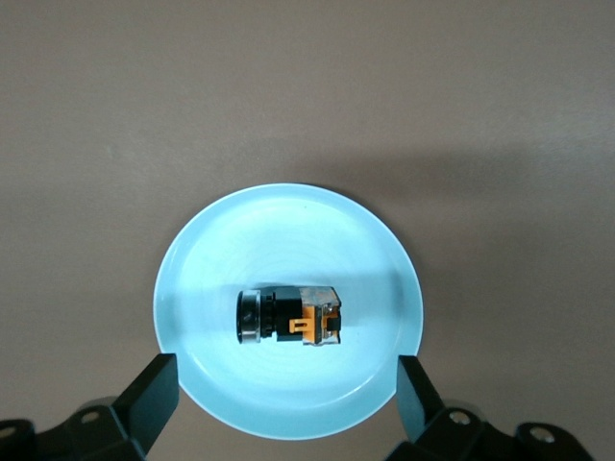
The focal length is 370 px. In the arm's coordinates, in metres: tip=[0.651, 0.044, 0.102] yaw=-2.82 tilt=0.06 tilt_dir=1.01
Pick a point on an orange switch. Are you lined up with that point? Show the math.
Orange switch: pixel (289, 316)
Where the gripper would land: (299, 319)
Offset right in the image ≈ -0.006 m
Offset up in the image ≈ 0.001 m
Image right, in the arm's axes = (cos(yaw), sin(yaw)) = (cos(-2.82), sin(-2.82)) = (-0.949, -0.316)
Image up, in the arm's axes = (-sin(yaw), cos(yaw)) = (0.316, -0.949)
Move = offset right × image right + offset up × image up = -0.006 × (-0.949, -0.316) + 0.001 × (0.316, -0.949) = (0.006, 0.001) m
New position = tip + move = (0.651, 0.044) + (0.006, 0.001) = (0.657, 0.045) m
Length of the move = √(0.006² + 0.001²) = 0.006 m
Lined up (within 0.02 m)? 0.006 < 0.02, so yes
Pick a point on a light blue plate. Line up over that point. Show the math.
Light blue plate: pixel (212, 260)
Where the gripper would land: (299, 319)
Offset right in the image ≈ -0.063 m
Offset up in the image ≈ 0.032 m
Image right, in the arm's axes = (cos(yaw), sin(yaw)) = (cos(-2.82), sin(-2.82)) = (-0.949, -0.316)
Image up, in the arm's axes = (-sin(yaw), cos(yaw)) = (0.316, -0.949)
Move = offset right × image right + offset up × image up = -0.063 × (-0.949, -0.316) + 0.032 × (0.316, -0.949) = (0.070, -0.010) m
New position = tip + move = (0.651, 0.044) + (0.070, -0.010) = (0.721, 0.034) m
Length of the move = √(0.070² + (-0.010)²) = 0.071 m
Lined up already (within 0.02 m)? 0.071 ≥ 0.02, so no
